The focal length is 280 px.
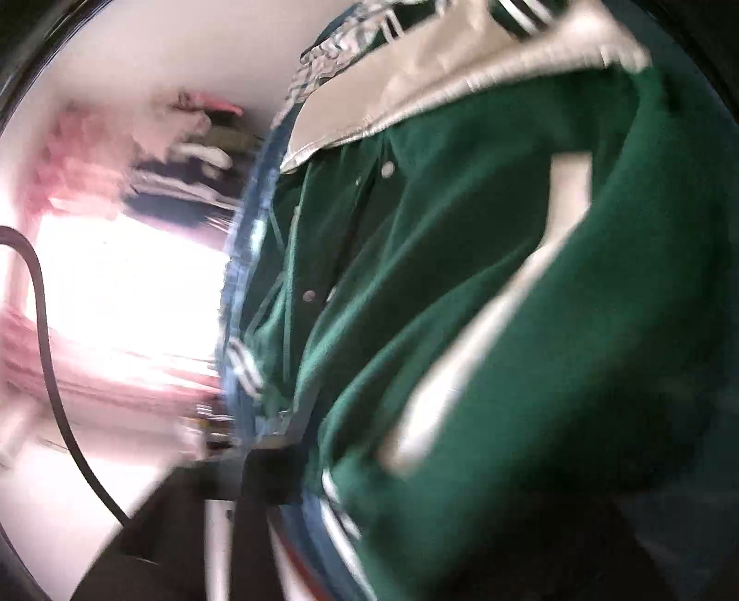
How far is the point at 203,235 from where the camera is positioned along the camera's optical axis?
4.881 feet

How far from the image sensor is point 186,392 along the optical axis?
1663mm

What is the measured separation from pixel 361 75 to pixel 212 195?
4.873 feet

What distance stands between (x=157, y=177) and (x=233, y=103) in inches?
25.94

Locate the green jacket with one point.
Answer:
(462,287)

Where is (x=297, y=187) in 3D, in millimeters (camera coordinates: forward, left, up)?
(371, 106, 179)

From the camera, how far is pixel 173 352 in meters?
1.627

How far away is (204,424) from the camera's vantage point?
1.570 meters

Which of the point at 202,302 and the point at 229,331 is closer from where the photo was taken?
the point at 229,331

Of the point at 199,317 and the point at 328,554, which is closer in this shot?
the point at 328,554

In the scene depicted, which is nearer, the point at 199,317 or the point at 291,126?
the point at 291,126

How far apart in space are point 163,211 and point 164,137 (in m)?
0.448

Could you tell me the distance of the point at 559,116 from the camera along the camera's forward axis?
85 mm

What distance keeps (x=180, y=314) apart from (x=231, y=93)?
1468 mm

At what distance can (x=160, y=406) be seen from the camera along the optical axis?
1.569 metres

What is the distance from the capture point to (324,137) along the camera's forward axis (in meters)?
0.300

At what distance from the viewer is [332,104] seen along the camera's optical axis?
311mm

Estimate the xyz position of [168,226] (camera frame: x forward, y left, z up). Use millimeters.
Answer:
(1318, 1204, 508)
